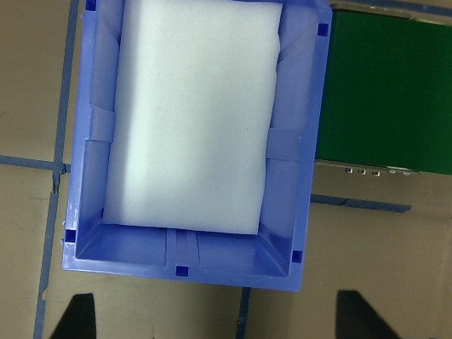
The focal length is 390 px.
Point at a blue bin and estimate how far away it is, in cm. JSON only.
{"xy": [266, 261], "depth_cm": 36.4}
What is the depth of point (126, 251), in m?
0.350
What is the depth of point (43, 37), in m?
0.449
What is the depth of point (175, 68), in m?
0.418
